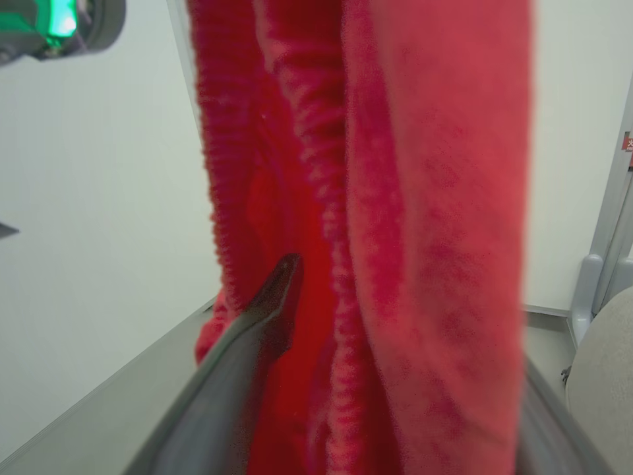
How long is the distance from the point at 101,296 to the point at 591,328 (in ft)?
2.891

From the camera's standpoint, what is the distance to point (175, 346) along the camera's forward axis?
0.916 m

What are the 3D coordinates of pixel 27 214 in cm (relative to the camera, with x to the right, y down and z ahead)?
(-47.2, -3.8, 57.1)

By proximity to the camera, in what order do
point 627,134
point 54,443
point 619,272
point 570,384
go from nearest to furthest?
1. point 570,384
2. point 627,134
3. point 619,272
4. point 54,443

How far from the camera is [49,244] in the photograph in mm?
605

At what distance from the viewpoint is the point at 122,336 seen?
0.741 meters

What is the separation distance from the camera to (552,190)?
62.5 centimetres

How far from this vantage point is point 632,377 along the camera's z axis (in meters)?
0.301

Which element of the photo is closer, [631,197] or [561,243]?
[631,197]

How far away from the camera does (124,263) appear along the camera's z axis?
726mm

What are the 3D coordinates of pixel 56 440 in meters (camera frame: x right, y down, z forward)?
(-0.535, 0.418, 0.703)

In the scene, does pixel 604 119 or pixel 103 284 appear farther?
pixel 103 284

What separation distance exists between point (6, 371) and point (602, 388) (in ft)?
2.905

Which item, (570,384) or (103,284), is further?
(103,284)

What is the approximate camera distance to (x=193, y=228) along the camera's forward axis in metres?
0.867

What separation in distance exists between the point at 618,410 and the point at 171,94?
3.095ft

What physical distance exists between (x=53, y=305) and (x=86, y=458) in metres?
0.308

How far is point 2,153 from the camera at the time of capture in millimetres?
533

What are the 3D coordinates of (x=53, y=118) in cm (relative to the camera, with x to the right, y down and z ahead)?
(-44.1, -20.1, 58.2)

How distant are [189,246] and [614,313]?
872mm

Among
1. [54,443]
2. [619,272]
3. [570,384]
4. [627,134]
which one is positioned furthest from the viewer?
[54,443]

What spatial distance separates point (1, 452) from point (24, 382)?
0.126m

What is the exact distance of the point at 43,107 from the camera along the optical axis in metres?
0.569
